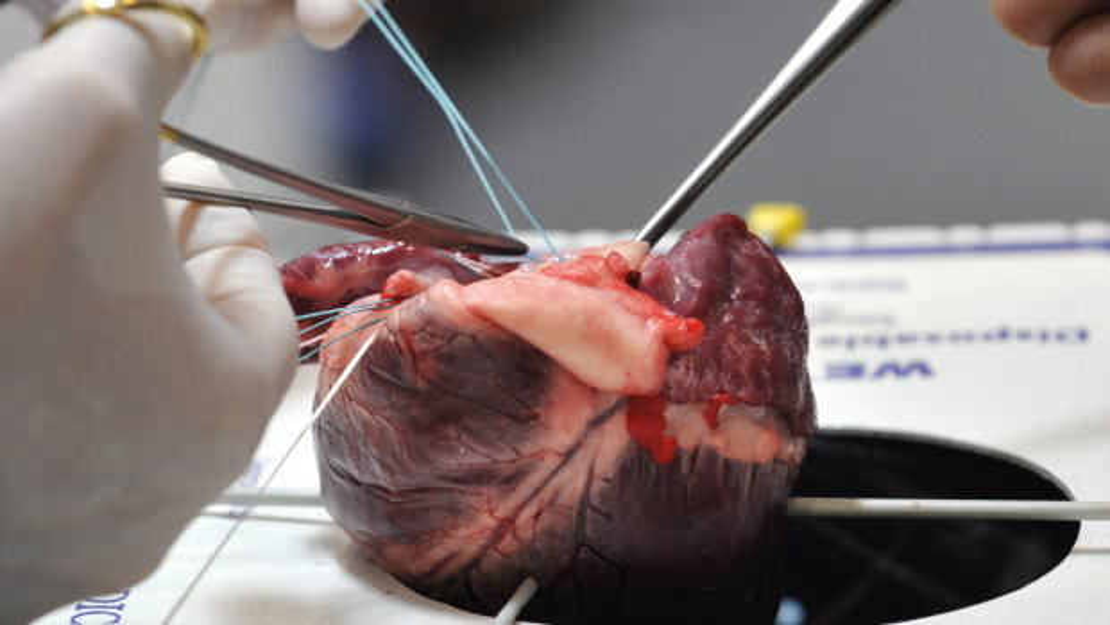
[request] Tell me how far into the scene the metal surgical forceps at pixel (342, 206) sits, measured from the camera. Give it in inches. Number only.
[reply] 14.8
